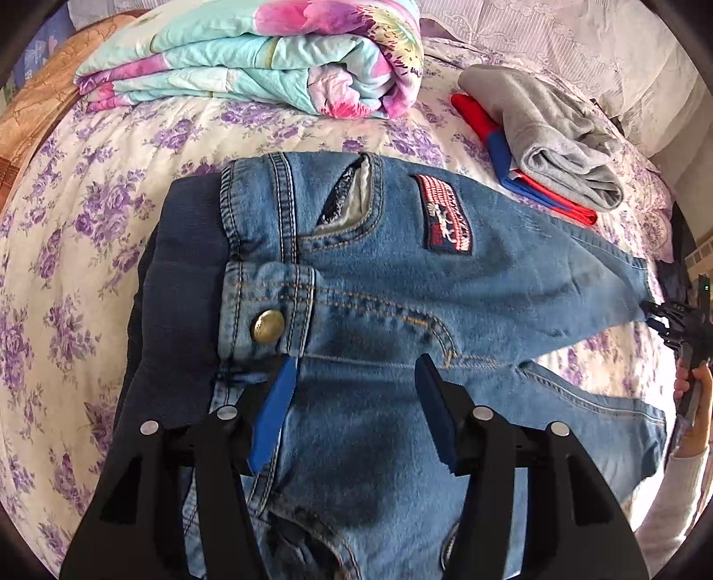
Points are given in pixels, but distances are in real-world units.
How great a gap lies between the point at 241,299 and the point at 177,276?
3.9 cm

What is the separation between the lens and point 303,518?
94 millimetres

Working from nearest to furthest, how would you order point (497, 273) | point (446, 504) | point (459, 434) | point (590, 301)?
point (459, 434) → point (446, 504) → point (497, 273) → point (590, 301)

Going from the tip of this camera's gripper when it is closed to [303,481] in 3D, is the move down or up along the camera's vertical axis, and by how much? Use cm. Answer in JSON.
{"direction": "down", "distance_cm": 5.2}

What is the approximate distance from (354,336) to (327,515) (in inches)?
3.49

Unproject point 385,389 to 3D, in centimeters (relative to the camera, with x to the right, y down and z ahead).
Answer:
(1.5, 4.7, 12.8)

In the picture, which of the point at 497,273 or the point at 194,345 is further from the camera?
the point at 497,273

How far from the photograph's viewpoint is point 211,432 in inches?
2.49

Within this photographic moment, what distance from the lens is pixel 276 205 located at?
0.420ft

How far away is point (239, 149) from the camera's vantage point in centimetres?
18.1

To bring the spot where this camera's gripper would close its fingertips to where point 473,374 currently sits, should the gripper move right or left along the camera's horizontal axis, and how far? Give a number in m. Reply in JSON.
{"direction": "right", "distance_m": 0.068}

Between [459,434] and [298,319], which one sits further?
[298,319]

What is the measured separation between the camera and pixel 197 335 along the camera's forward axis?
10.8 centimetres

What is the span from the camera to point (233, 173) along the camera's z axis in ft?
0.420

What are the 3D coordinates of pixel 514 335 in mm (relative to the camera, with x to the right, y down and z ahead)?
(98, 26, 147)

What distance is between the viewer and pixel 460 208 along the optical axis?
165 millimetres

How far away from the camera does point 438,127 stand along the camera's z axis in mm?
263

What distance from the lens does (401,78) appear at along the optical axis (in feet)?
0.608

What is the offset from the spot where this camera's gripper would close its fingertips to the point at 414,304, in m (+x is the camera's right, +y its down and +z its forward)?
(0.029, -0.029, 0.001)

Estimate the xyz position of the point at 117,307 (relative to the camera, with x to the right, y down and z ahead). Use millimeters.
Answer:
(-144, 9, 121)

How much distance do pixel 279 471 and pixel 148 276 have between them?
0.377ft

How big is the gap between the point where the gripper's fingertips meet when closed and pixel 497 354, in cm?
8.7

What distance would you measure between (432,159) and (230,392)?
0.241 metres

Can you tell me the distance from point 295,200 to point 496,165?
241mm

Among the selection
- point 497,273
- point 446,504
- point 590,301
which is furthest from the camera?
point 590,301

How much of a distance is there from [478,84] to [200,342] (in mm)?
414
